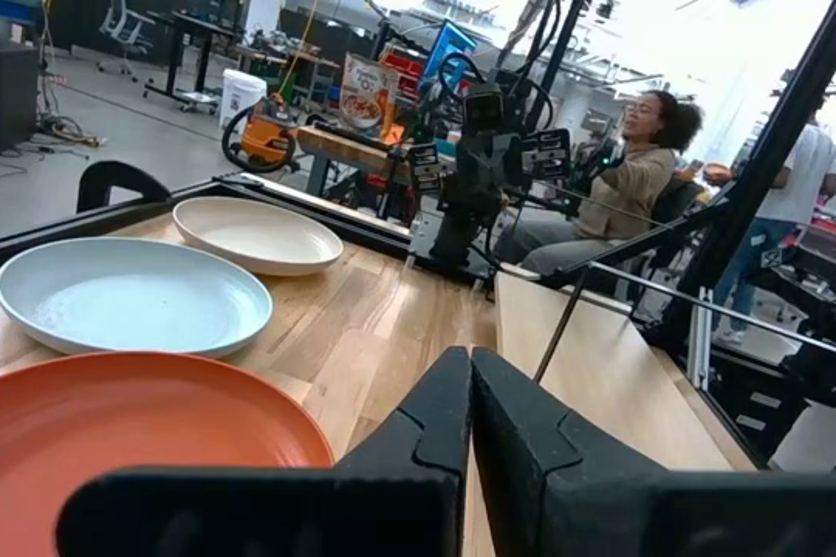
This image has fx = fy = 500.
Compared with the jaws, the red plate located at column 101, row 433 is off to the left.
In the wrist camera image, the vertical offset of the red plate located at column 101, row 433 from the gripper's pointing line is 13 cm down.
The camera sees the red plate located at column 101, row 433 at a depth of 29 cm.
